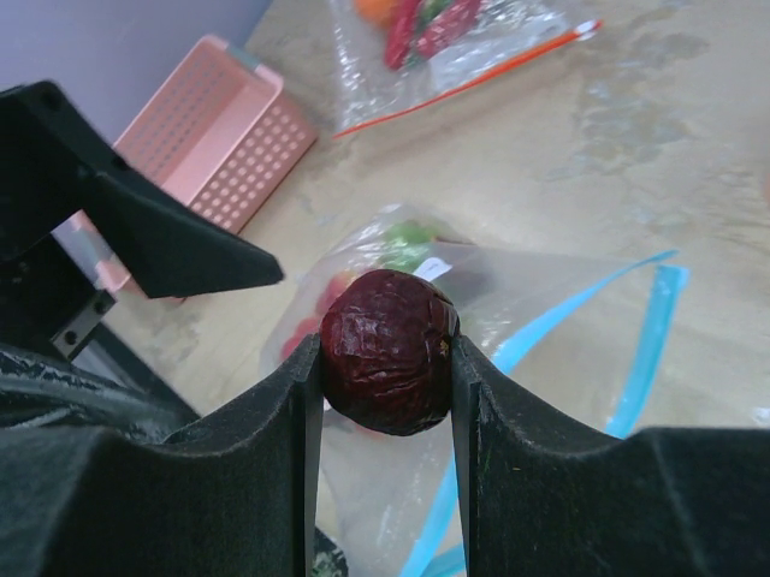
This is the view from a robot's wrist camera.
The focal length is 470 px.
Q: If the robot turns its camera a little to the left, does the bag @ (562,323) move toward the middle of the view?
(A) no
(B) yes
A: A
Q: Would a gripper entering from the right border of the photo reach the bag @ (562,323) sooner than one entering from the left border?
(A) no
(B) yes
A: B
